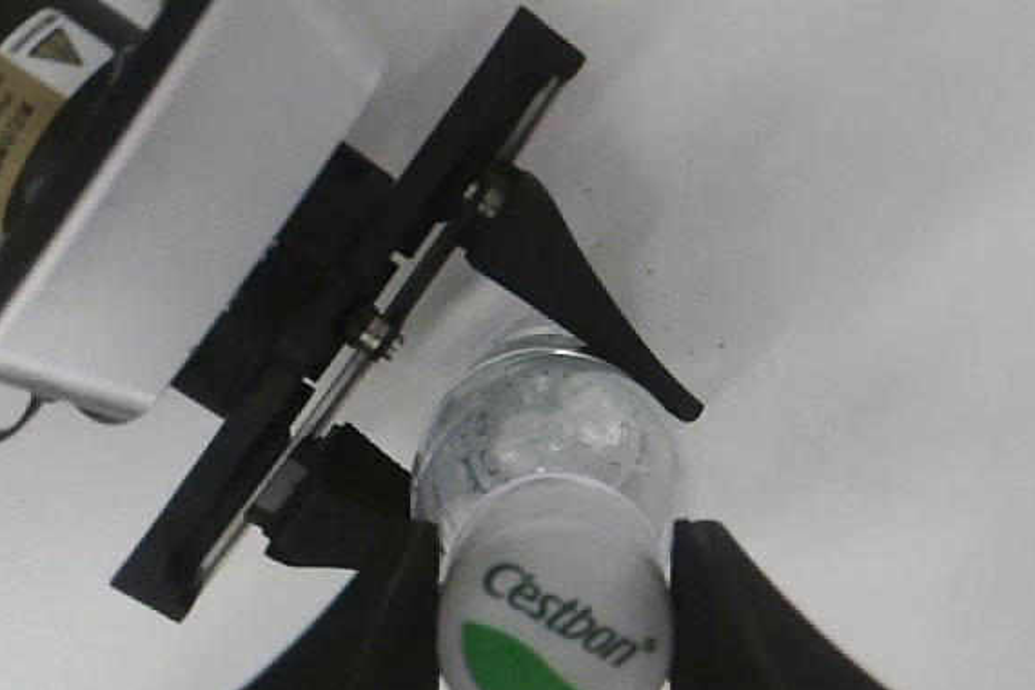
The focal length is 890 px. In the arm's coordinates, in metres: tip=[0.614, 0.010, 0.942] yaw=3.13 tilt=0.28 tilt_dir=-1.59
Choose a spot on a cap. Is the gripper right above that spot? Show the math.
Cap: pixel (554, 627)
Where the gripper would land: (558, 589)
Error right in the image ≈ -0.001 m
Error up in the image ≈ -0.001 m
Image right, in the arm's axes = (cos(yaw), sin(yaw)) = (cos(3.13), sin(3.13)) = (-1.000, 0.012)
Image up, in the arm's axes = (-sin(yaw), cos(yaw)) = (-0.012, -1.000)
Move = error right × image right + error up × image up = -0.001 × (-1.000, 0.012) + (-0.001) × (-0.012, -1.000) = (0.001, 0.001) m
Goal = tip + move = (0.614, 0.010) + (0.001, 0.001) = (0.615, 0.011) m
Distance to move = √(0.001² + 0.001²) = 0.001 m
Lined up (within 0.02 m)? 0.001 < 0.02, so yes
